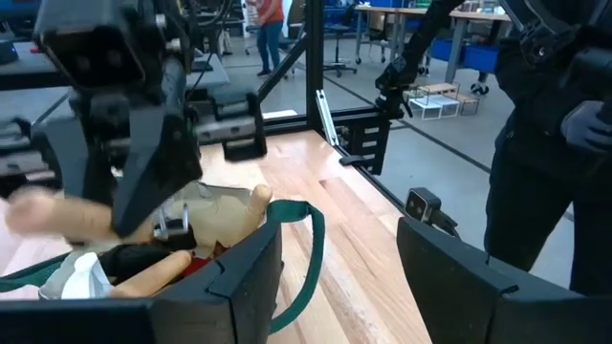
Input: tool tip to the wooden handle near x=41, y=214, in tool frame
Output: left 11 cm, up 0 cm, forward 0 cm
